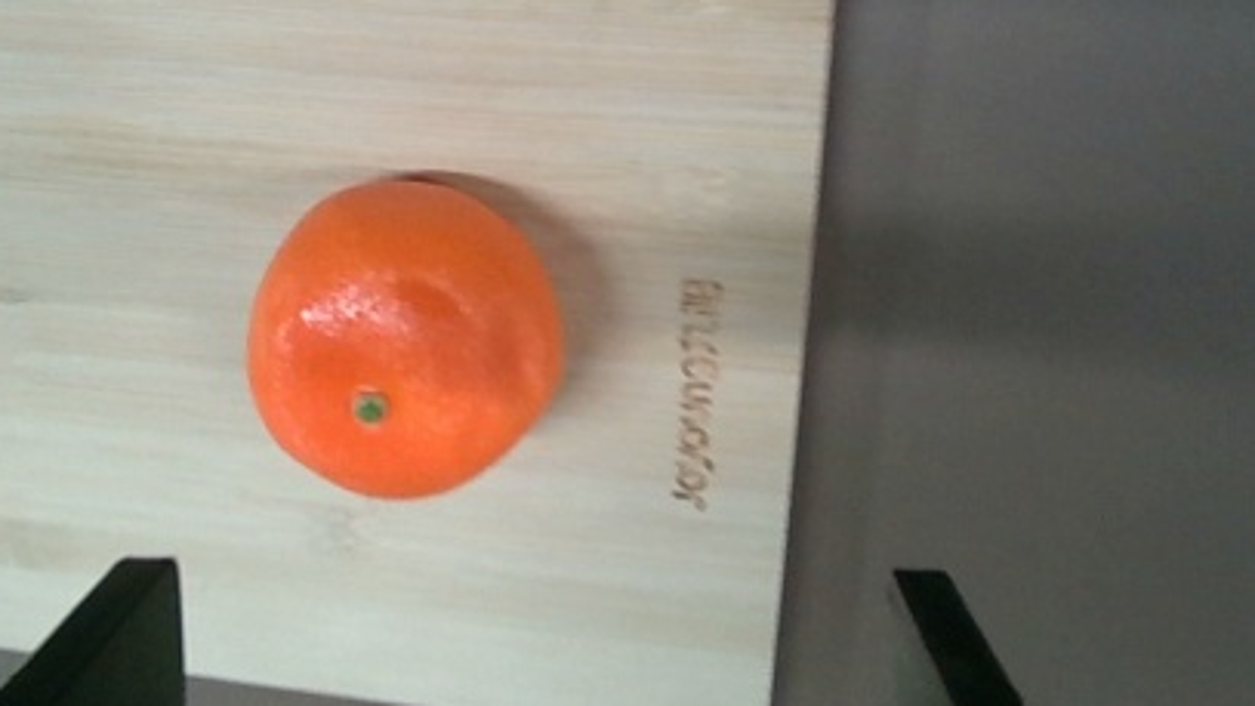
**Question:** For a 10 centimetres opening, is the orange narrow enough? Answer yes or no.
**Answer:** Yes.

